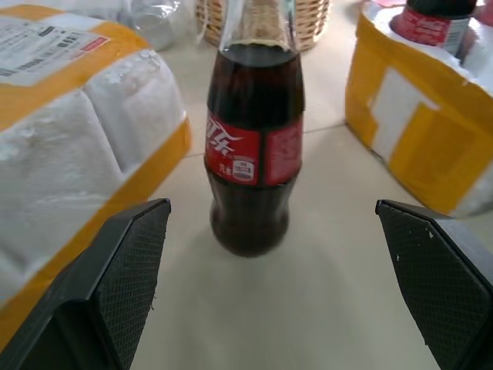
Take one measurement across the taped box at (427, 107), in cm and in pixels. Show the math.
Physical size ≈ 9.3 cm
Endpoints: (380, 156), (464, 69)
Size in pixels = sqrt((464 - 380)^2 + (156 - 69)^2) = 121 px
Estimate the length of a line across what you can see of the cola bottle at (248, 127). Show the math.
Physical size ≈ 4.6 cm
Endpoints: (207, 125), (302, 130)
Size in pixels = sqrt((302 - 207)^2 + (130 - 125)^2) = 95 px
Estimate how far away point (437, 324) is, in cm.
7.0
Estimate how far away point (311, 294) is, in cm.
19.7
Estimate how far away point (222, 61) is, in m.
0.130
